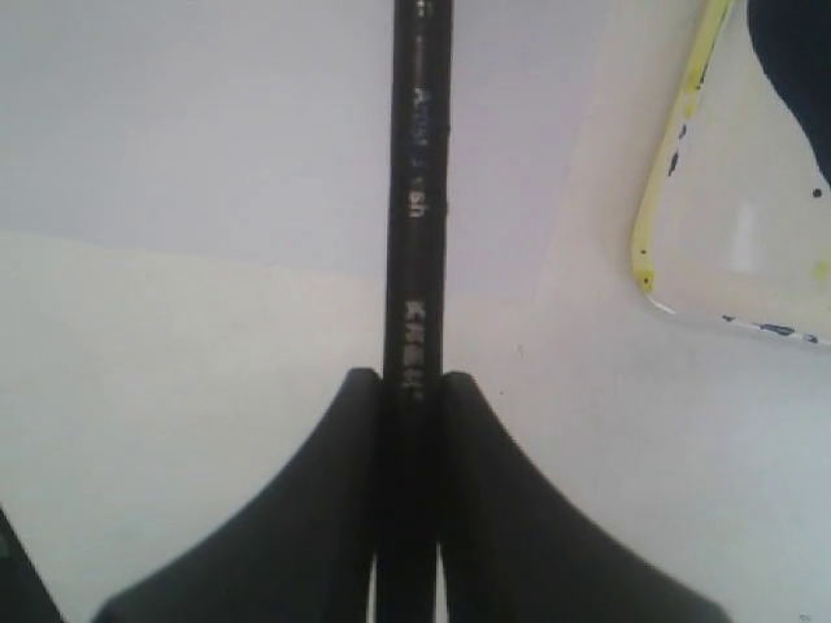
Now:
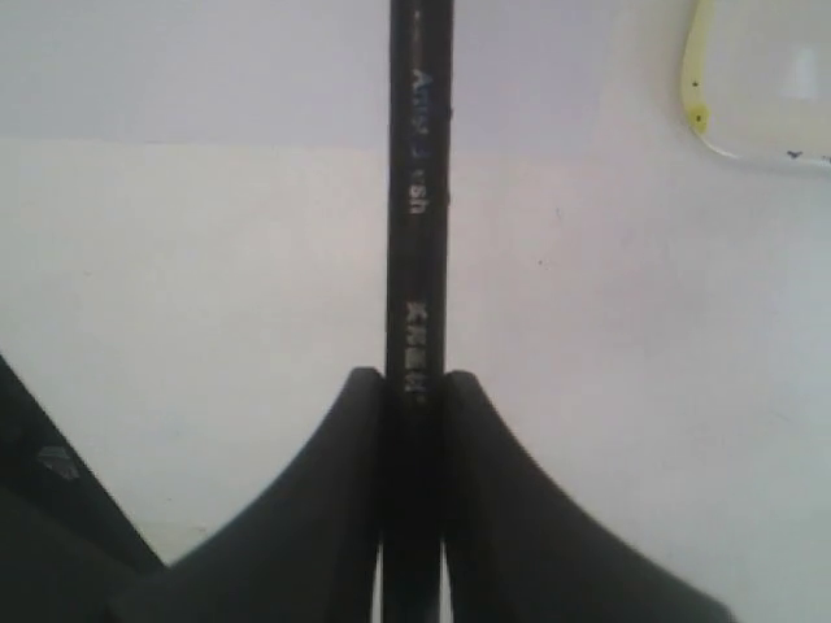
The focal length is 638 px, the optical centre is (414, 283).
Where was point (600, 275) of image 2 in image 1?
[553, 410]
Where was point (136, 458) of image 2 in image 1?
[78, 559]
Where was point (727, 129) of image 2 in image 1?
[670, 290]
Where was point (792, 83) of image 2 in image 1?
[727, 257]
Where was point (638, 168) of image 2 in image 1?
[591, 316]
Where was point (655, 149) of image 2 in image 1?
[606, 302]
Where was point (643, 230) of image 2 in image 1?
[594, 372]
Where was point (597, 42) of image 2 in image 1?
[560, 206]
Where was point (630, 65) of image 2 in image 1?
[587, 228]
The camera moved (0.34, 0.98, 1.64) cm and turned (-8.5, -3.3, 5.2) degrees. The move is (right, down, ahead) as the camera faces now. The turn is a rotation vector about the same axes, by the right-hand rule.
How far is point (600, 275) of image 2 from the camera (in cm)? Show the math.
Same point in image 1: (553, 410)
Lens distortion: small
With the camera's turn undone = (553, 410) rotated by (8.5, 3.3, -5.2) degrees = (596, 300)
Shift in y = 300 - 275 = 25 px
Pixels from centre = 300 - 283 = 17 px
Depth = (focal length * move down - pixels from centre * move ahead) / shift = (638 * 0.98 - 17 * 1.64) / 25 = (625.24 - 27.88) / 25 = 597.36 / 25 = 23.9 cm
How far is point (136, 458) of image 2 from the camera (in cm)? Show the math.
Same point in image 1: (78, 559)
Lens distortion: small
With the camera's turn undone = (78, 559) rotated by (8.5, 3.3, -5.2) degrees = (160, 472)
Shift in x = 160 - 136 = 24 px
Pixels from centre = 160 - 414 = -254 px
Depth = (focal length * move right - pixels from centre * move ahead) / shift = (638 * 0.34 - (-254) * 1.64) / 24 = (216.92 - (-416.56)) / 24 = 633.48 / 24 = 26.4 cm
